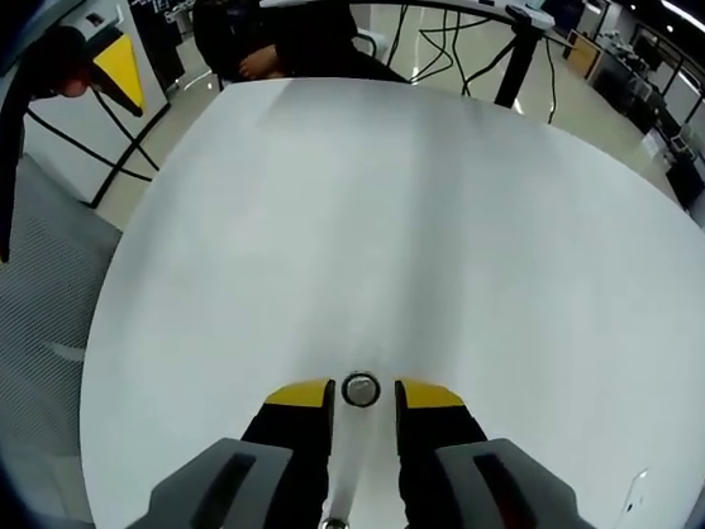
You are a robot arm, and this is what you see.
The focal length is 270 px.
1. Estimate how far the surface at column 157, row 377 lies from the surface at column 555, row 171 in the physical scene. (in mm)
~418 millimeters
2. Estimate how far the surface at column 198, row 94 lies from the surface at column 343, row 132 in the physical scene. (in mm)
~2351 millimeters
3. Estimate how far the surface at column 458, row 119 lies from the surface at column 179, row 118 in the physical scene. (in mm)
~2173 millimeters
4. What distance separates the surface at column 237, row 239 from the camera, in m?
~0.19 meters
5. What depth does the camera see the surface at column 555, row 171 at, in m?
~0.22 meters
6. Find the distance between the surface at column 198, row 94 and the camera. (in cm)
~166 centimeters
